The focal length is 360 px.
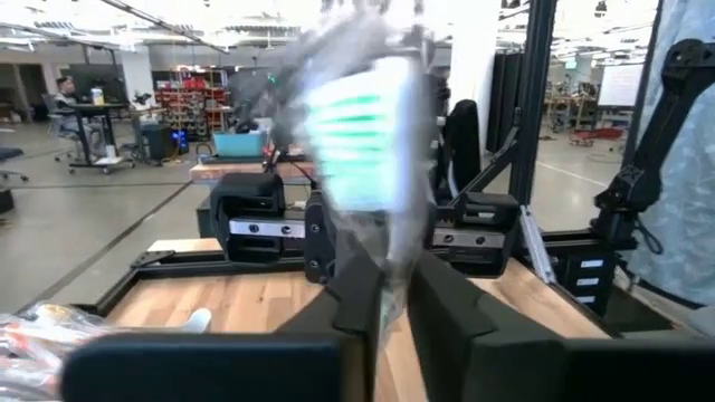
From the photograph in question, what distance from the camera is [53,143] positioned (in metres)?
5.09

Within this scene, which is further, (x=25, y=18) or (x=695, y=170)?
(x=25, y=18)

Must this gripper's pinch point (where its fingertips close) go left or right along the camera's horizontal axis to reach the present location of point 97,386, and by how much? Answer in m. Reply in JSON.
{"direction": "left", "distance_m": 0.036}

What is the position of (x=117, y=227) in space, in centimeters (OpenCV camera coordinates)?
(-214.5, 20.9, 317.8)

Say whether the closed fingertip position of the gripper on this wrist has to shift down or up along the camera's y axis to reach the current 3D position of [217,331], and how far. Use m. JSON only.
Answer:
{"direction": "down", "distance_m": 0.165}

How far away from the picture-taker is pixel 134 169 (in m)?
5.16

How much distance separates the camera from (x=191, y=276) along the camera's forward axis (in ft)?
2.19

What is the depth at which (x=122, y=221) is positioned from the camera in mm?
3327

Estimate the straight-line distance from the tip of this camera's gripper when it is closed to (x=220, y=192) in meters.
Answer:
0.14

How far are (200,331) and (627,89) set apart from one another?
5.68 meters

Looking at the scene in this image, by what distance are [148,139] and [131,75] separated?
875 mm

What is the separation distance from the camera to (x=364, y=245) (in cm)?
9.7

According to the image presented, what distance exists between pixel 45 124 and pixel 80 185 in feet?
4.39

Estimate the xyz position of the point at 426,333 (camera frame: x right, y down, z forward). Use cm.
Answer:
(1.5, 3.0, 8.2)

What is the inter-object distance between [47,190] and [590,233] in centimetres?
547.3

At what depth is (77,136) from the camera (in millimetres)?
4899

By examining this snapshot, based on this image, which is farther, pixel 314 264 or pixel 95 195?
pixel 95 195

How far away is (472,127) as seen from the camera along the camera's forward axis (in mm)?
1894

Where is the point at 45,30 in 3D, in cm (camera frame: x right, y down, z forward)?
(-403.1, -221.8, 459.0)

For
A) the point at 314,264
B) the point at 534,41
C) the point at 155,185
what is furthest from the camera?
the point at 155,185

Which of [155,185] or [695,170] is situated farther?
[155,185]

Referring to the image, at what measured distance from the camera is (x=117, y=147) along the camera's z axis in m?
5.16

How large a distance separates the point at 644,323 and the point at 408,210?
248.3 centimetres

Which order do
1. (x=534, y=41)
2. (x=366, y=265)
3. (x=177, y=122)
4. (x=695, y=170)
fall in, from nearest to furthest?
(x=366, y=265)
(x=534, y=41)
(x=695, y=170)
(x=177, y=122)

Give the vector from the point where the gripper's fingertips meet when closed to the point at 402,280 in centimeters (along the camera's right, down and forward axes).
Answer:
(0.2, 0.2, -1.1)

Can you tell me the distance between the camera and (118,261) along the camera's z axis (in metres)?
2.56

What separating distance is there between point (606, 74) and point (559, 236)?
4939 millimetres
